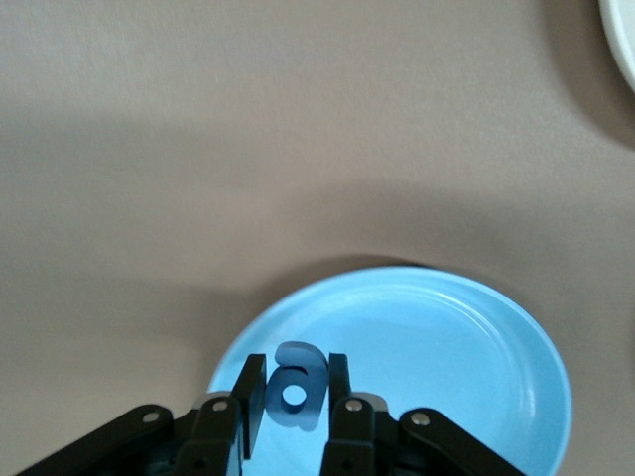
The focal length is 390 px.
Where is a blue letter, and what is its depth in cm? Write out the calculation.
Pixel: (295, 383)
Edges: (287, 426), (308, 344)
Span in the image = √((308 - 287)² + (426 - 344)²) = 85 px
Real span ≈ 3.3 cm
Distance from the camera = focal length × real span / span in the image = 390 × 3.3 / 85 = 15.1 cm
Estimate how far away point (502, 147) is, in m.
0.192
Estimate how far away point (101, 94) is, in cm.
18.0
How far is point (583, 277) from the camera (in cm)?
21.3
